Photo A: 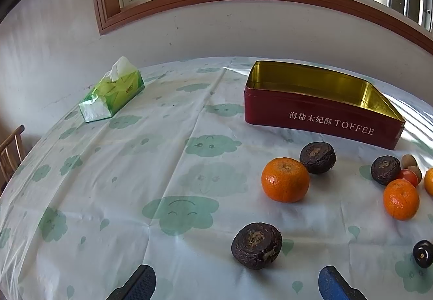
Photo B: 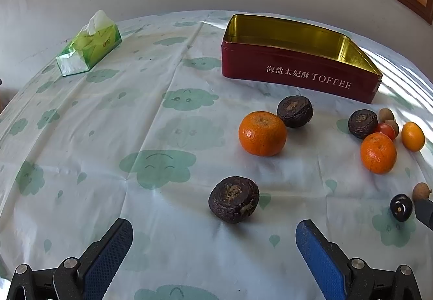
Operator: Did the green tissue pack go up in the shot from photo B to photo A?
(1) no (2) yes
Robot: (1)
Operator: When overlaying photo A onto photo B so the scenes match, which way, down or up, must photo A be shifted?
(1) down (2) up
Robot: (2)
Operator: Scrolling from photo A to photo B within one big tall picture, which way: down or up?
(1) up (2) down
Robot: (2)
